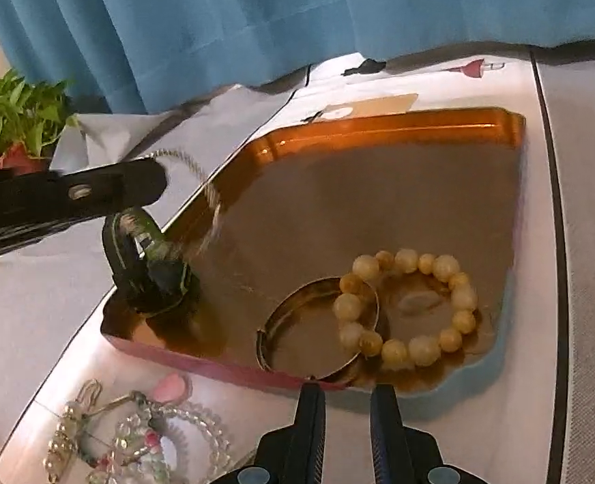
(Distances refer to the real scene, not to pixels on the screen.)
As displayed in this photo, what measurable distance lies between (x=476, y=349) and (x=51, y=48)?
0.91 m

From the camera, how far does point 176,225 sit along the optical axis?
1.077 feet

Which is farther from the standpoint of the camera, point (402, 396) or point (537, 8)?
point (537, 8)

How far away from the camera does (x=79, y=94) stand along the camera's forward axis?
29.33 inches

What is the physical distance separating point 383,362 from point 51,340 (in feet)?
0.95

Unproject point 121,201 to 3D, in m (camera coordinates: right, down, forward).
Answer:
(-0.072, -0.018, 0.160)

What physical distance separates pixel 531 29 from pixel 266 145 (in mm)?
307

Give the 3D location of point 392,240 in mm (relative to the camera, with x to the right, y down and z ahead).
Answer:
(53, -1, 235)

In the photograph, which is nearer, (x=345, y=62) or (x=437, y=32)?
(x=437, y=32)

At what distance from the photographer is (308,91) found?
1.842 feet

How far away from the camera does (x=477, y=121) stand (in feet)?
0.97

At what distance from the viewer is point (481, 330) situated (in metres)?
0.16

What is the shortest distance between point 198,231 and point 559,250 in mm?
262

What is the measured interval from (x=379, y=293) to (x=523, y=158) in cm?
12.7

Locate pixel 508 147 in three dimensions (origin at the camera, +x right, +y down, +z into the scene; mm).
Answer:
(148, -71, 269)

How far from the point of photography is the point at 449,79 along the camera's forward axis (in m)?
0.42

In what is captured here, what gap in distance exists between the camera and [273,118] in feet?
1.70

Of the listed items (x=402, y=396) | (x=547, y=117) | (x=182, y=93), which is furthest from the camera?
(x=182, y=93)

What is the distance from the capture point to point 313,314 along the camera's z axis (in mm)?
207

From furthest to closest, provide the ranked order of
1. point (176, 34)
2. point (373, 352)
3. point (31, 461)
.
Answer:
1. point (176, 34)
2. point (31, 461)
3. point (373, 352)

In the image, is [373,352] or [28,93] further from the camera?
[28,93]

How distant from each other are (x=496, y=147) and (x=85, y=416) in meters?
0.33

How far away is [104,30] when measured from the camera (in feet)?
2.10
